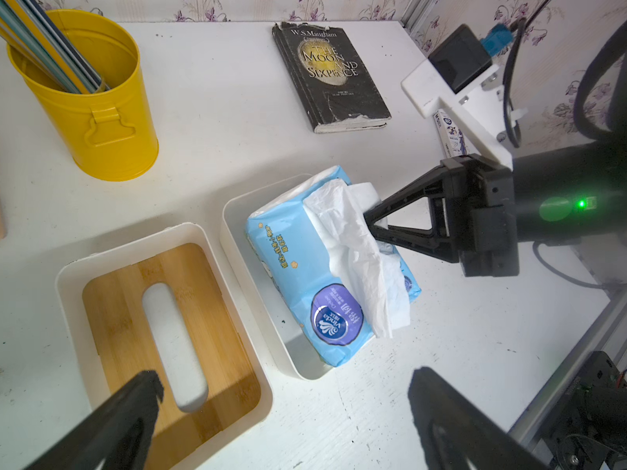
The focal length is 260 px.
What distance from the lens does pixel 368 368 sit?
1.034 feet

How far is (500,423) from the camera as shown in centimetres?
35.5

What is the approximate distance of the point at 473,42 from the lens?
0.571 ft

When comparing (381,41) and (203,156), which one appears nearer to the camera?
(203,156)

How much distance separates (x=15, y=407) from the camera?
0.188 m

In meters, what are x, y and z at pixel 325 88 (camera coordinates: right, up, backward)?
(0.017, 0.230, -0.445)

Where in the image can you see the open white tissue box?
(237, 252)

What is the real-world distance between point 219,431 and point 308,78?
46.8cm

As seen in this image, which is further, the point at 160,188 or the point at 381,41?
the point at 381,41

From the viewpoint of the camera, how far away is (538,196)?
17.9 cm

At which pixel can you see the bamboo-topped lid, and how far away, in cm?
[118, 304], 23.4 cm

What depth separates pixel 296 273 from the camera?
206 mm

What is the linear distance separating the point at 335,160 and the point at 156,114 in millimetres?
260

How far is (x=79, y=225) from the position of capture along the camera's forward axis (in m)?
0.250

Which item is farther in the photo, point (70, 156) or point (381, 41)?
point (381, 41)

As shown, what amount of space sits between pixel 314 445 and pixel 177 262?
0.730 ft

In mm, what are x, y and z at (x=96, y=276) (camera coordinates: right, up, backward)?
(-209, -38, -233)

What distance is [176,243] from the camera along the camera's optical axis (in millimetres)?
265

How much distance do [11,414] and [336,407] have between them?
28.3 centimetres
